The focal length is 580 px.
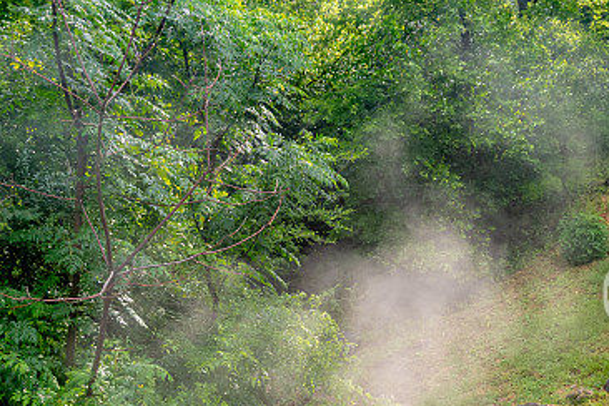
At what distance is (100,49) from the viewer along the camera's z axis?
346 cm

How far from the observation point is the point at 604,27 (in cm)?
1477

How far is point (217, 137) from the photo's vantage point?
463cm

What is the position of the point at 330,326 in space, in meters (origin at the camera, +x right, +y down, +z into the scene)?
(0.22, 1.07, 4.79)

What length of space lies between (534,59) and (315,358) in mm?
10511

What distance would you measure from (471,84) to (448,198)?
235 centimetres

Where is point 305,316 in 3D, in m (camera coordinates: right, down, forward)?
(0.01, 0.93, 4.54)

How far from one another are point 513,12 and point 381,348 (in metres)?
7.87

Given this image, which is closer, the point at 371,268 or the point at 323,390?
the point at 323,390

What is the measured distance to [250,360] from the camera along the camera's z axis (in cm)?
388

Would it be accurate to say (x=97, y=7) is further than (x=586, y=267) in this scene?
No

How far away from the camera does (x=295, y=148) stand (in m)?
5.37

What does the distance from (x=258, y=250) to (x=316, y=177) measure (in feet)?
3.23

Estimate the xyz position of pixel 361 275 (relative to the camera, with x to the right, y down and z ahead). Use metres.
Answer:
(1.28, 1.67, 12.78)

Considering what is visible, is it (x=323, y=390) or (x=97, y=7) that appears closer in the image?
(x=97, y=7)

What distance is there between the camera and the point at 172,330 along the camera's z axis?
407 centimetres

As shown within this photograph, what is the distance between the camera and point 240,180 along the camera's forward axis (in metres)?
4.69

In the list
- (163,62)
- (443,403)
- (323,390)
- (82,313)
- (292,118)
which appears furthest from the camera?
(292,118)

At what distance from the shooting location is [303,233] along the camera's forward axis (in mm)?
7590

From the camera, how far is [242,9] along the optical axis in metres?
6.44

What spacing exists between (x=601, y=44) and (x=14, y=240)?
561 inches

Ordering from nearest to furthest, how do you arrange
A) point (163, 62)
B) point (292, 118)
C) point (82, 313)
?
point (82, 313)
point (163, 62)
point (292, 118)

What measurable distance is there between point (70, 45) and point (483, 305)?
34.3 ft
